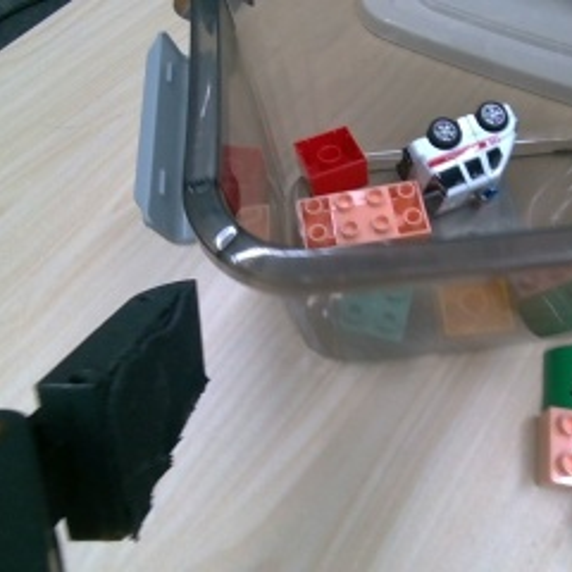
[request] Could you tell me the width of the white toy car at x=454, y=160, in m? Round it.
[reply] 0.06 m.
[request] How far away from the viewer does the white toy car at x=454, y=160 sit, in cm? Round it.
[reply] 26 cm.
